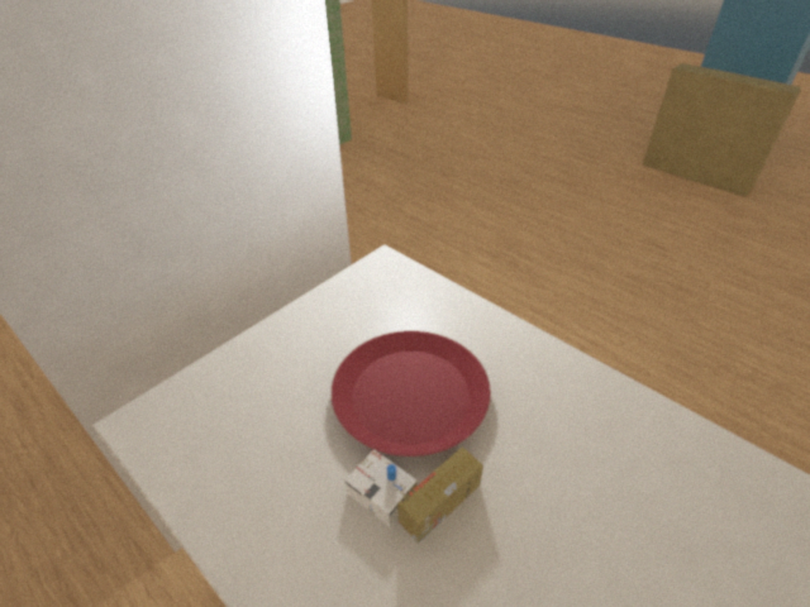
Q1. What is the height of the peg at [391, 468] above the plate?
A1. 1.9 cm

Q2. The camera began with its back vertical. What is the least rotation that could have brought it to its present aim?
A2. 42°

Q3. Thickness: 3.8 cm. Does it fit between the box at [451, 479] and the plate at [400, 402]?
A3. nope

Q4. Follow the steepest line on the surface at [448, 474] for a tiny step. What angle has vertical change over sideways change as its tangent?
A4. 0°

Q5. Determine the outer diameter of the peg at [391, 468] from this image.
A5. 1.2 cm

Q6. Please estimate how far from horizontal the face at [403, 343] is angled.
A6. 36°

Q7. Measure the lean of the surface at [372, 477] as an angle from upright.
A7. 90°

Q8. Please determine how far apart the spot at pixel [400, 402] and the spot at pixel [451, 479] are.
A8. 16.7 cm

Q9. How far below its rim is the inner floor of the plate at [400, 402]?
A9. 1.9 cm

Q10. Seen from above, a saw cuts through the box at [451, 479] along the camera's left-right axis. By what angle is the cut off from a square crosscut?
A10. 49°

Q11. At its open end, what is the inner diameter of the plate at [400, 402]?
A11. 22.6 cm

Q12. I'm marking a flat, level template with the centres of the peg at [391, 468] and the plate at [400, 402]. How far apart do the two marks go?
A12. 15.1 cm

